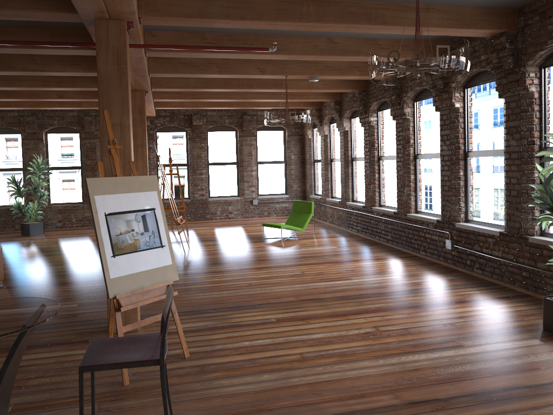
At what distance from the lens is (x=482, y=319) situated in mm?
4850

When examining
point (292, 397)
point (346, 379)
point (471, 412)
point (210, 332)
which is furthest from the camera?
point (210, 332)

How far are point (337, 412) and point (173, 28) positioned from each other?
16.0ft

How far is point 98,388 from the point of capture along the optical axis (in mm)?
3572

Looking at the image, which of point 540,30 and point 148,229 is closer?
point 148,229

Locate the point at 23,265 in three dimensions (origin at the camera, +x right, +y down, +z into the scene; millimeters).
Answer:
(-4438, 1397, 8391)

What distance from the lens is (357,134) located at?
1108 centimetres

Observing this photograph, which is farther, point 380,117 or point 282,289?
point 380,117

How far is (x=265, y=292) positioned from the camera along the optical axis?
241 inches

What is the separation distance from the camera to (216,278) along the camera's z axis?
22.9 ft

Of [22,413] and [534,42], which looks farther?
[534,42]

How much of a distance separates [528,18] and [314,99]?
606 centimetres

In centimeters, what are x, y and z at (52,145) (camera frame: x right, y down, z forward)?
(-621, -110, 1327)

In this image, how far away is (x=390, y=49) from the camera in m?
3.67

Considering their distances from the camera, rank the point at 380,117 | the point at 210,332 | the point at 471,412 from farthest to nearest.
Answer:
1. the point at 380,117
2. the point at 210,332
3. the point at 471,412

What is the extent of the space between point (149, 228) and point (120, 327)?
839mm

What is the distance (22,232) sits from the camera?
12.4m

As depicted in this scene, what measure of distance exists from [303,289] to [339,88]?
4.99m

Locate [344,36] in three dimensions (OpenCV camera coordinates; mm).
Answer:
(955, -2080, 6685)

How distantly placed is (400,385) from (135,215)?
2.47 meters

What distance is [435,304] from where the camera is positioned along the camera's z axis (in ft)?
17.7

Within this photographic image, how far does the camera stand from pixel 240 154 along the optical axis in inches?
564

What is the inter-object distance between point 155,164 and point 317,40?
8347 millimetres
